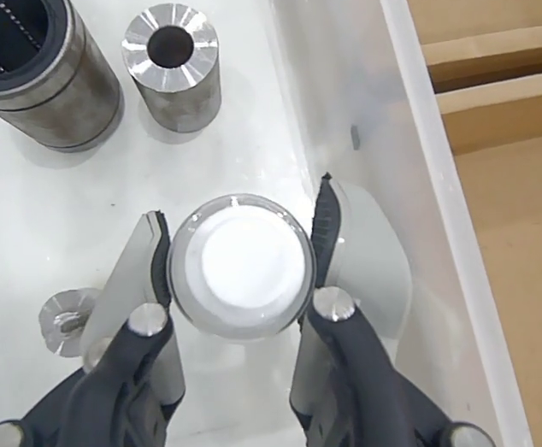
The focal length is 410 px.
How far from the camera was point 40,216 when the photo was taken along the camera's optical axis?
195mm

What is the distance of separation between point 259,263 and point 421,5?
0.195 metres

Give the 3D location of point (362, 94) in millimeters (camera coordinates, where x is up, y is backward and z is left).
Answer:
(46, -144, -31)

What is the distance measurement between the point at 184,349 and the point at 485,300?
137mm

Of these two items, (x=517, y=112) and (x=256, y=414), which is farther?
(x=256, y=414)

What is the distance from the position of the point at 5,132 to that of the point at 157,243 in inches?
5.64

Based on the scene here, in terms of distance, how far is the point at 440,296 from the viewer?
0.121 metres

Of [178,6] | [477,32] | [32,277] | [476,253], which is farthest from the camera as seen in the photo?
[477,32]

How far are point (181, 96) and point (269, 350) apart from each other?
12.4 centimetres

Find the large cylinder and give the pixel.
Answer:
(26,57)

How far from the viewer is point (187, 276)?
0.102 m

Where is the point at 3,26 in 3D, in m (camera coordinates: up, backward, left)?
(0.077, -0.151, 0.106)

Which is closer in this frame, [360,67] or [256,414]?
[360,67]

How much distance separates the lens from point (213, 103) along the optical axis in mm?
188

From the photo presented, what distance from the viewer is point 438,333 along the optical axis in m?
0.127

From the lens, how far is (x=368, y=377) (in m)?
0.076

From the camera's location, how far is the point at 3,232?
0.192 m

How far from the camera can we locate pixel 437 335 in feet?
0.420

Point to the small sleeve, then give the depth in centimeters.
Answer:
[171,67], 16.9 centimeters
